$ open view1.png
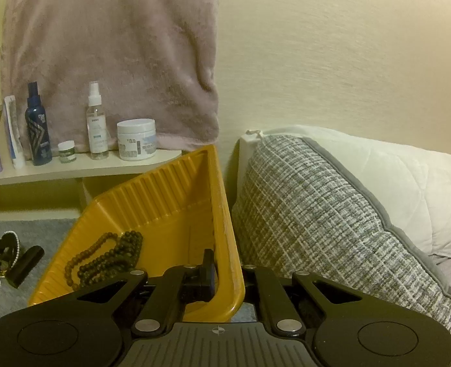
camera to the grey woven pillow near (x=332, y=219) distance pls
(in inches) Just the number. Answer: 8.4
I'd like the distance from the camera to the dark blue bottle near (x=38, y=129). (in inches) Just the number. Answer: 12.6
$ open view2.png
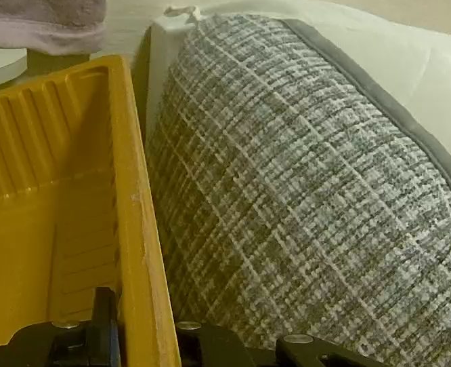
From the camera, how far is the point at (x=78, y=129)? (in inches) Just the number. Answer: 12.1
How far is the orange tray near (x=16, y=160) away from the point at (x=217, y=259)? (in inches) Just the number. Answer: 5.9
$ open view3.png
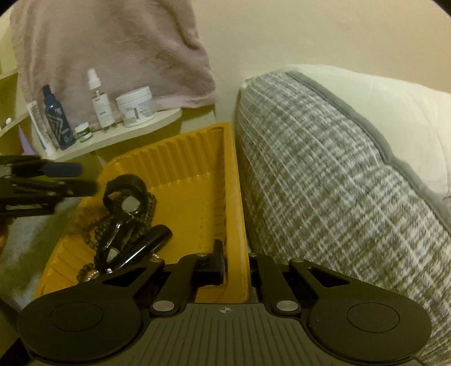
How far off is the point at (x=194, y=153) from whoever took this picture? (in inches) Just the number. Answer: 11.2
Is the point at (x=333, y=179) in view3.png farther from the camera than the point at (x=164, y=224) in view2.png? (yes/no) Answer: no
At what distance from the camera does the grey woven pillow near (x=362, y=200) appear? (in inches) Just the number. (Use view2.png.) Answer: 8.6
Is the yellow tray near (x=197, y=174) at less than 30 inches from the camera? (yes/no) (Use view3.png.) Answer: yes
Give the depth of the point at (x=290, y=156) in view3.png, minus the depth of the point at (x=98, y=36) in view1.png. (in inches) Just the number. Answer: -5.7
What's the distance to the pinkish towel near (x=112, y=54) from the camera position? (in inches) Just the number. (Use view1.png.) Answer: 13.0
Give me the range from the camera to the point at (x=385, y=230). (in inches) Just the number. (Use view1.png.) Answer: 7.5
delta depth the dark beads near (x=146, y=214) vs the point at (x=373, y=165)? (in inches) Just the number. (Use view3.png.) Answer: 5.4
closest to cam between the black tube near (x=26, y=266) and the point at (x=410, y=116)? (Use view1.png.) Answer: black tube near (x=26, y=266)
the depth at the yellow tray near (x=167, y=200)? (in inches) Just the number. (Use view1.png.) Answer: 12.1
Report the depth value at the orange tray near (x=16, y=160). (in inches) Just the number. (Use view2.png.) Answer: 12.0
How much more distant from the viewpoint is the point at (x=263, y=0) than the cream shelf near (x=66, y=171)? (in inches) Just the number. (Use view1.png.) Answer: 2.1
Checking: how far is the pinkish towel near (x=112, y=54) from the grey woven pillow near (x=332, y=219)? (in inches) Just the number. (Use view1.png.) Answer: 15.8
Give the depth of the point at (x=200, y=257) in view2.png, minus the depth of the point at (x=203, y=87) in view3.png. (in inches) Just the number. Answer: -3.2
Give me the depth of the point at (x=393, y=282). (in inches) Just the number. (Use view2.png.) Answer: 7.7
